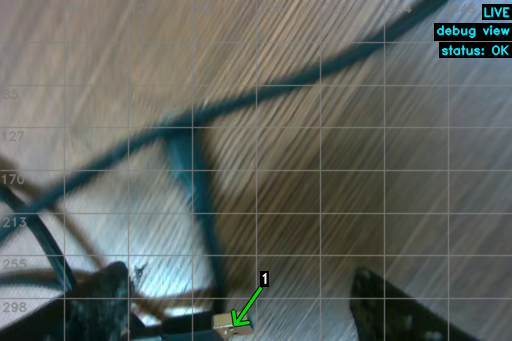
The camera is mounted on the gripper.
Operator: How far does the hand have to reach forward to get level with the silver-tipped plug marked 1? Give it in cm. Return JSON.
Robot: {"value_cm": 0.7}
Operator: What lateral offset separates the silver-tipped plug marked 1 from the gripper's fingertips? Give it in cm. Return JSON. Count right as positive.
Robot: {"right_cm": -0.2}
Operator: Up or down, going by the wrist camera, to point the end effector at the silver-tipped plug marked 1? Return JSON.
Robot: {"value": "down"}
